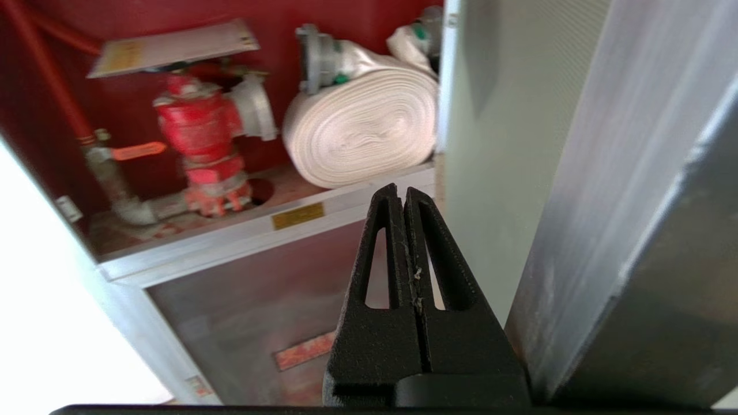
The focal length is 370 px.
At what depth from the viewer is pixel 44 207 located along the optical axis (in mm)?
481

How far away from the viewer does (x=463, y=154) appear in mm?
614

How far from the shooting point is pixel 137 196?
644 millimetres

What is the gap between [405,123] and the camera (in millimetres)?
666

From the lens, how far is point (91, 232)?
63.0 cm

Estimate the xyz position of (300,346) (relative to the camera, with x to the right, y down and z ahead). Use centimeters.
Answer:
(-17.5, 33.3, 90.3)

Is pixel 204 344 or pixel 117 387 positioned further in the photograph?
pixel 117 387

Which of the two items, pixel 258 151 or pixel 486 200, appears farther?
pixel 258 151

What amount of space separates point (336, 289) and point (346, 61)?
468 mm

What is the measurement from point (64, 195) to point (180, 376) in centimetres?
44.8

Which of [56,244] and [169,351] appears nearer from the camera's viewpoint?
[56,244]

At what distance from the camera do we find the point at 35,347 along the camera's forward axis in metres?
0.866

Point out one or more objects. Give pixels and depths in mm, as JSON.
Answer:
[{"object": "card", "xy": [172, 49], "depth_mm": 484}]

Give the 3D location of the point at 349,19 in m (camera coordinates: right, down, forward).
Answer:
(-0.042, -0.323, 0.641)

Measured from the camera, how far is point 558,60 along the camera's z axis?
373mm

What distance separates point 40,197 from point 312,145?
14.53 inches

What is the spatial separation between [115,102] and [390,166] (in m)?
0.462

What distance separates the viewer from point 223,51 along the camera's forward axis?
471 millimetres
